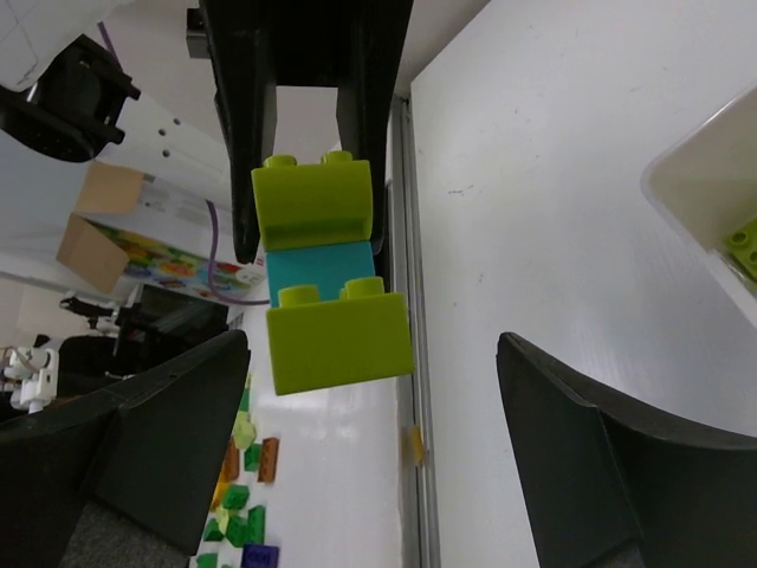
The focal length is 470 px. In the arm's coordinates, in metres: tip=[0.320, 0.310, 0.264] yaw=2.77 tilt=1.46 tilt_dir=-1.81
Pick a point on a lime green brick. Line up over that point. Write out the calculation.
Lime green brick: pixel (311, 204)
Going straight down, the gripper lands at: (679, 440)
Offset right in the picture ≈ 0.020 m (measured in the arm's xy plane; from this camera angle, the point appears left of the landing spot)
Offset up in the picture ≈ 0.023 m
Picture right, in the arm's axes = (cos(yaw), sin(yaw)) = (cos(2.77), sin(2.77)) = (-0.932, 0.363)
Picture up, in the arm's axes = (-sin(yaw), cos(yaw)) = (-0.363, -0.932)
Move = offset right * picture right + offset up * picture up = 0.020 * (-0.932, 0.363) + 0.023 * (-0.363, -0.932) = (-0.027, -0.014) m
Goal = tip + move = (0.320, 0.310) + (-0.027, -0.014) = (0.293, 0.296) m
Distance to move = sqrt((-0.027)^2 + (-0.014)^2) = 0.030 m
Lined up already (within 0.02 m)? 0.030 >= 0.02, so no
